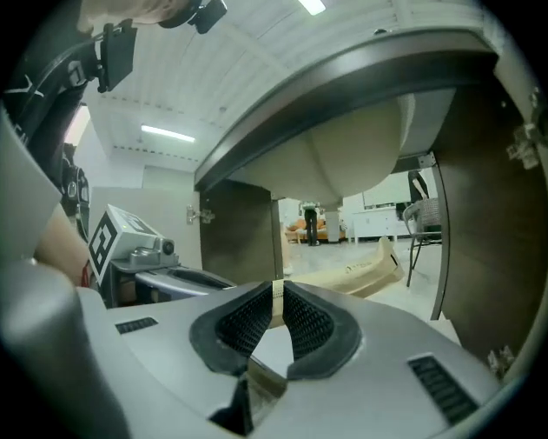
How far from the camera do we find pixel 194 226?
39.6 centimetres

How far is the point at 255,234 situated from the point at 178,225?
0.337 meters

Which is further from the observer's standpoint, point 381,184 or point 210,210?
point 381,184

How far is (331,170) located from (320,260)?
72.21 inches

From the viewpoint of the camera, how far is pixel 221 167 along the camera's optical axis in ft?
0.966

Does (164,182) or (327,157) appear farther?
(164,182)

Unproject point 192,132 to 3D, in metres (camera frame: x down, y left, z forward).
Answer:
(-1.979, 1.870, 2.377)

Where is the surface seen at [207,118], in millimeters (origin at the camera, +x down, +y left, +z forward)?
(-2150, 1435, 2204)

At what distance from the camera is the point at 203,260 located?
42.3 cm

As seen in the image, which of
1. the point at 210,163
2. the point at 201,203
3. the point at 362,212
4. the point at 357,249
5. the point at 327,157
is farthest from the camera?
the point at 362,212

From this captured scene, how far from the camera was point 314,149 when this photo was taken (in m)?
0.227

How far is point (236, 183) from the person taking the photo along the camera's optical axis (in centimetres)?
55.9

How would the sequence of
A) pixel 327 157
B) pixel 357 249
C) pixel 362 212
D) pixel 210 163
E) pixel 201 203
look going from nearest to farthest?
pixel 327 157 < pixel 210 163 < pixel 201 203 < pixel 357 249 < pixel 362 212

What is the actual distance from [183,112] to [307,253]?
12.305 feet

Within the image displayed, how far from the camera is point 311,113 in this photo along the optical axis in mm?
141

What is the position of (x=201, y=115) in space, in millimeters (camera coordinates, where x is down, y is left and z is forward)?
(-2153, 1516, 2070)

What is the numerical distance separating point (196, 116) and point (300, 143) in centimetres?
317.7

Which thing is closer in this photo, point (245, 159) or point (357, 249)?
point (245, 159)

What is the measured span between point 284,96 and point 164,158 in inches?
191.61

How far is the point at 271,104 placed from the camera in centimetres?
17.4

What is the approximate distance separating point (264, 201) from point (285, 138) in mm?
499

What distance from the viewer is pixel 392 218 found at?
7.588 feet

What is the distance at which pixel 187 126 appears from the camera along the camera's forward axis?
7.114 feet
